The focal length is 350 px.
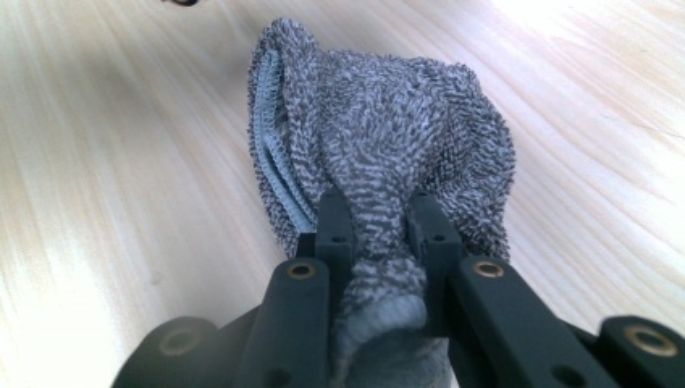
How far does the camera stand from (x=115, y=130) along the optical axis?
21.1 centimetres

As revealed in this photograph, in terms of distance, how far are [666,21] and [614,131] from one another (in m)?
0.10

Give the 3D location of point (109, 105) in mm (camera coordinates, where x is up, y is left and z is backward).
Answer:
(55, 147, -220)

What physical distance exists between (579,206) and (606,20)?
13.9 centimetres

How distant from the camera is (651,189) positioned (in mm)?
175

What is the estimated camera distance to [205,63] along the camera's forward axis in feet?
0.76

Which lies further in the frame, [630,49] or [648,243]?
[630,49]

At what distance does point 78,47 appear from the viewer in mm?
246

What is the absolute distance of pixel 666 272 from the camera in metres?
0.16

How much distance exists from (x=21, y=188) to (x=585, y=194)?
0.30m

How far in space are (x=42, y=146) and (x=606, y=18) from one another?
361 mm

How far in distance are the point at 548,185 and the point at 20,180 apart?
0.955ft

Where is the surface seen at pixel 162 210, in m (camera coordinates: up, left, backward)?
(-0.009, 0.095, -0.186)

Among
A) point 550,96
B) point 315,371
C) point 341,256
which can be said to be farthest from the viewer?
point 550,96

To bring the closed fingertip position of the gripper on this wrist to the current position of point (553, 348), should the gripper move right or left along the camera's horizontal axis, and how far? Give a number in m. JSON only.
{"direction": "right", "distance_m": 0.020}

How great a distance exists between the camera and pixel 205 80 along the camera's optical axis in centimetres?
22.4

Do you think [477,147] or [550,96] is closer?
[477,147]

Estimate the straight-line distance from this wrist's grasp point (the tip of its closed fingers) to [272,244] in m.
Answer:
0.08

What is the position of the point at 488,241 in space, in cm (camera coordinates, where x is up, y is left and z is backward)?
(-1.3, -3.9, -9.4)

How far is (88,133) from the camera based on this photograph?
0.21 metres

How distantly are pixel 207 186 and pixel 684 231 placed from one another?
23.7 centimetres

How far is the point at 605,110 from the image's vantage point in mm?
196

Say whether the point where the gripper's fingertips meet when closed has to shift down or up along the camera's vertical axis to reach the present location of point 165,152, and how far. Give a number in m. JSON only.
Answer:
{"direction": "up", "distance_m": 0.030}

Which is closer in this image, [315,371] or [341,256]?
[315,371]

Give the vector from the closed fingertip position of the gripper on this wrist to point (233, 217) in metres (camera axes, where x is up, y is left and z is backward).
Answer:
(-0.006, 0.065, -0.070)

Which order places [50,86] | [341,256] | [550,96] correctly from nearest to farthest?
[341,256] < [550,96] < [50,86]

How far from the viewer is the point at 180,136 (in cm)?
20.6
